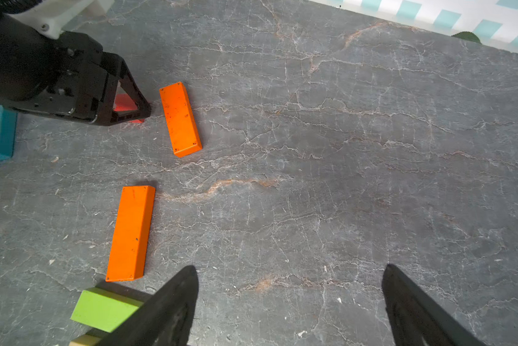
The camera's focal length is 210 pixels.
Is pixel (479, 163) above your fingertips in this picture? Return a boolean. True.
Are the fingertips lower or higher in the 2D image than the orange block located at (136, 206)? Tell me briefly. In the 2D image, the fingertips appear lower than the orange block located at (136, 206).
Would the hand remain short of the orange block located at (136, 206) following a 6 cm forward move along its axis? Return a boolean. True
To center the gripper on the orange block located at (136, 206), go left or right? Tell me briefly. The answer is left.
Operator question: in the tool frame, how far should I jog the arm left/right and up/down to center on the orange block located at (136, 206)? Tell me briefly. Go 17.2 cm to the left and 5.3 cm down.
